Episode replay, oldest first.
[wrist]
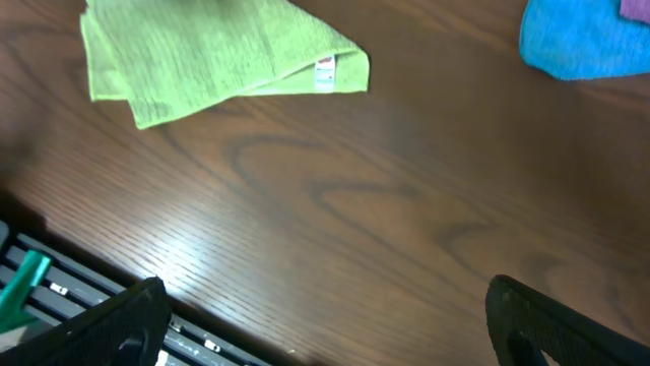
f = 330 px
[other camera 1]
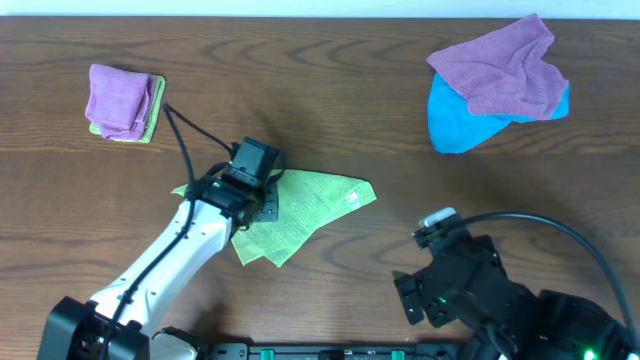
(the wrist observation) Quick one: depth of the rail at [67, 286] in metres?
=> 0.314m.
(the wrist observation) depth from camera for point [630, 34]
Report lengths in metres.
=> 0.350m.
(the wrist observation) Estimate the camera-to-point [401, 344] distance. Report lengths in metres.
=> 0.319m.
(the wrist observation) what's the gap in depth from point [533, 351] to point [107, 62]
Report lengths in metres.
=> 0.286m.
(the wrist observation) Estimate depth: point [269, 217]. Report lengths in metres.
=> 0.339m.
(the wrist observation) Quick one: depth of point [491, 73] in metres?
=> 0.358m.
